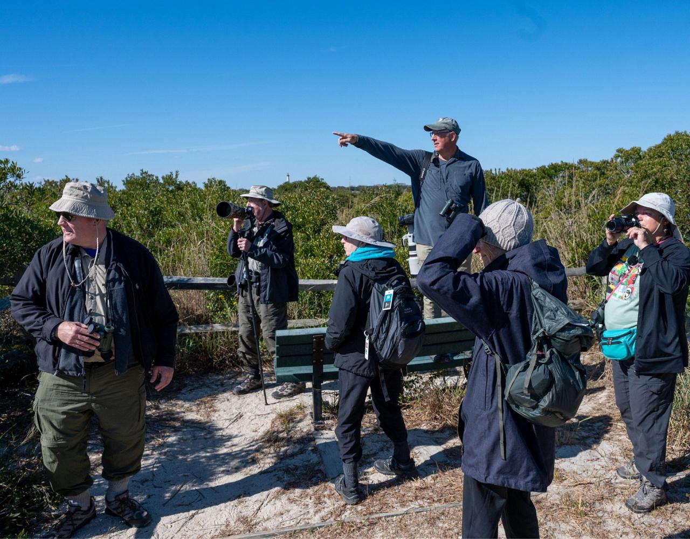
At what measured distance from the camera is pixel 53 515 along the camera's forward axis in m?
3.38

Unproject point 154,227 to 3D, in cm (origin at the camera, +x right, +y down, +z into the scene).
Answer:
(-349, -78, 1042)

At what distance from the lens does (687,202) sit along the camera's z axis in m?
7.61

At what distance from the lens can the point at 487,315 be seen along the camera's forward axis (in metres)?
2.16

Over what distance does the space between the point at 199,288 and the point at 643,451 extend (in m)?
3.98

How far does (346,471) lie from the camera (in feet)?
11.7

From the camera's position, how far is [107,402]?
10.3 feet

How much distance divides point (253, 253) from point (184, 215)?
6.21 meters

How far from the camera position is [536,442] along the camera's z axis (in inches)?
90.0

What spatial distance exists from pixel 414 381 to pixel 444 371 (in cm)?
52

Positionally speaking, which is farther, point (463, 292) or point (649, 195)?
point (649, 195)

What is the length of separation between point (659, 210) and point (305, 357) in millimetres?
2559

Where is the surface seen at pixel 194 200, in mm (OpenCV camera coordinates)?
(-2952, -1347, 11133)

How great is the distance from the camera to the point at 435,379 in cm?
503

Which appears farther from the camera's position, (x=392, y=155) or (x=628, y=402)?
(x=392, y=155)

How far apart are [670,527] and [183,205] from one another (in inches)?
372

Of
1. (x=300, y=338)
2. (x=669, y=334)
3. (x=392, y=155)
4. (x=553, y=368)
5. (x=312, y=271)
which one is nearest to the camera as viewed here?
(x=553, y=368)

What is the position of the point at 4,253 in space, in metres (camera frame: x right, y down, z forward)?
(-2.78, -0.13, 4.64)

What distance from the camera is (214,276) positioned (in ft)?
23.7

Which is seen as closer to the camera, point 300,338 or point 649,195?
point 649,195

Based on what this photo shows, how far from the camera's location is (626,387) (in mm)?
3551

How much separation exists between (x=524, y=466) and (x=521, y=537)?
417 mm

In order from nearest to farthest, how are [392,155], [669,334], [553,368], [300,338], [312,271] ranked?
[553,368] → [669,334] → [300,338] → [392,155] → [312,271]
